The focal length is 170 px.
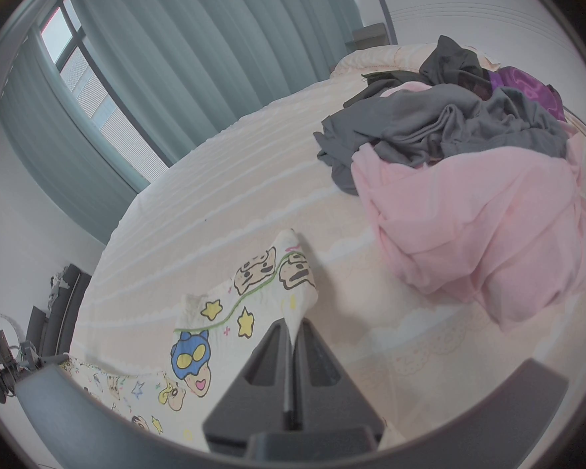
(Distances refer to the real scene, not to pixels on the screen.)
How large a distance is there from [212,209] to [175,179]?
489 millimetres

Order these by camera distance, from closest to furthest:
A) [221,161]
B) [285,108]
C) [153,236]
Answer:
[153,236] < [221,161] < [285,108]

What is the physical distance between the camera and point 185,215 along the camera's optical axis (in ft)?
1.048

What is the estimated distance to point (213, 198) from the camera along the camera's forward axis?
30.7 cm

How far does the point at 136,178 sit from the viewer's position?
3.731ft

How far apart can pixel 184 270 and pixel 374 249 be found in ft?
0.773

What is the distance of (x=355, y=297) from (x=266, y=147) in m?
0.350

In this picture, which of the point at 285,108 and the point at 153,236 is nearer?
the point at 153,236

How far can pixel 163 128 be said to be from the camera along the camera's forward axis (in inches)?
36.54

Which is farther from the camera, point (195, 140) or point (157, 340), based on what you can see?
point (195, 140)

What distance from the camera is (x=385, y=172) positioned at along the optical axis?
5.25 inches

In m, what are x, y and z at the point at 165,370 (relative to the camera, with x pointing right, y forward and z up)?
(-0.136, 0.128, -0.149)

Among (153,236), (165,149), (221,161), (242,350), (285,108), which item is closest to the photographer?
(242,350)

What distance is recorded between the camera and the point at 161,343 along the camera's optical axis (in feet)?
0.497

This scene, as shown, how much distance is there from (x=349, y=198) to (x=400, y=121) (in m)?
0.092

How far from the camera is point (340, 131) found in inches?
8.10

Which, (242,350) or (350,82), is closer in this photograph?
(242,350)

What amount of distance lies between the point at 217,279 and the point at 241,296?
0.055 meters

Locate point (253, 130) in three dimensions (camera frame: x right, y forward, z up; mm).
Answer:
(-129, 509, 347)

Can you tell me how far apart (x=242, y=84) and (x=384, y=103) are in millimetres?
1207

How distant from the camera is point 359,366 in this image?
8.9 centimetres

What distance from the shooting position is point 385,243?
0.391ft

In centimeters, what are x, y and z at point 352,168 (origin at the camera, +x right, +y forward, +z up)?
(6.2, 16.6, 6.8)
